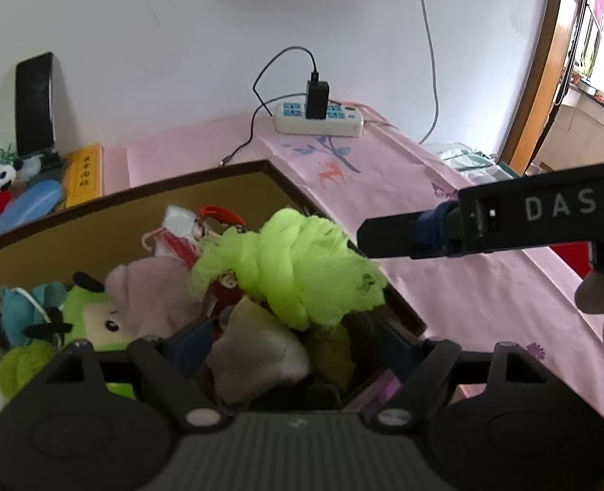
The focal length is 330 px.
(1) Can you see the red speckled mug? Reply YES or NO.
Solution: NO
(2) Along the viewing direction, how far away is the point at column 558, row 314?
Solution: 30.4 cm
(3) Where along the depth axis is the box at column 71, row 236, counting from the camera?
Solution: 21.3 cm
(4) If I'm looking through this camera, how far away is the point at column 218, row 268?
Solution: 17.8 cm
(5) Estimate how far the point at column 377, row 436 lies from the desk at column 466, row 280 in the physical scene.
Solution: 33.2 cm
